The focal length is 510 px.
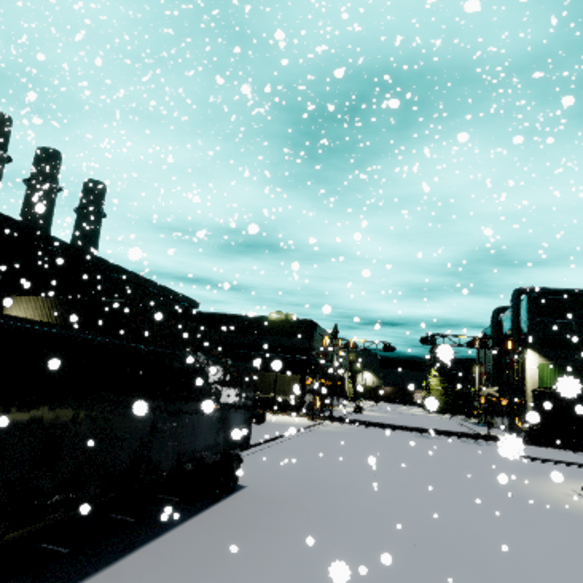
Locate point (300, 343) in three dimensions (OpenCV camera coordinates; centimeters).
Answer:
(72, 619, 6179)

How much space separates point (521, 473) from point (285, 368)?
3479 centimetres

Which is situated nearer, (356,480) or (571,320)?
(356,480)

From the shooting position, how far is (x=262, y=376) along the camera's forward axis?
57.1 metres

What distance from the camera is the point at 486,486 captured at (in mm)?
23566

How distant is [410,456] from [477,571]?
67.1ft

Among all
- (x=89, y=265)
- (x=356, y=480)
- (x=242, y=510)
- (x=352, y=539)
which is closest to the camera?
(x=352, y=539)

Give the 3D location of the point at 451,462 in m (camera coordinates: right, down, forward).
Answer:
(9.02, 9.82, 30.81)

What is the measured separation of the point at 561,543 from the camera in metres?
15.1

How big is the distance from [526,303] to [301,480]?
149ft

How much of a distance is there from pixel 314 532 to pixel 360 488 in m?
7.02

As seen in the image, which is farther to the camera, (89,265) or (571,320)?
(571,320)

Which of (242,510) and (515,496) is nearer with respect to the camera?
(242,510)

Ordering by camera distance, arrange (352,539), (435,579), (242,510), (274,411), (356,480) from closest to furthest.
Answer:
1. (435,579)
2. (352,539)
3. (242,510)
4. (356,480)
5. (274,411)

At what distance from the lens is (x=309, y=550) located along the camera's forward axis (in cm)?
1167

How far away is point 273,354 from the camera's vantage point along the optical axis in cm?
6085

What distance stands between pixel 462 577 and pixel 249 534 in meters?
4.64

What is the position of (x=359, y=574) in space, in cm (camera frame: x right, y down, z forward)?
(127, 559, 1059)

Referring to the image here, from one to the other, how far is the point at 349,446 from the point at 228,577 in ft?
80.1

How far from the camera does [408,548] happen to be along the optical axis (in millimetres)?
12747

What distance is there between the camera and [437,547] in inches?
520

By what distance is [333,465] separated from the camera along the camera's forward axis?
24.4 metres

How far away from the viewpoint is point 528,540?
14961 mm
